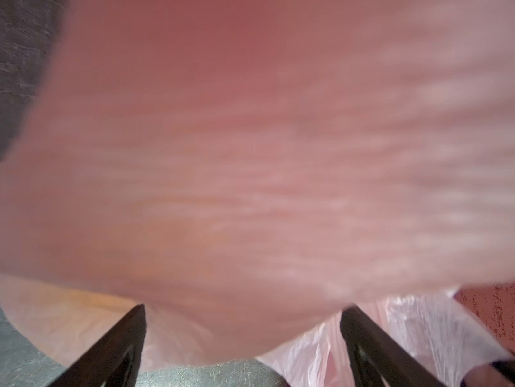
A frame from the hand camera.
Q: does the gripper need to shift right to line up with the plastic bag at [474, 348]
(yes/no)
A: Yes
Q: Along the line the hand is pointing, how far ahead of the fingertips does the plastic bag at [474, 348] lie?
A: About 3.1 cm
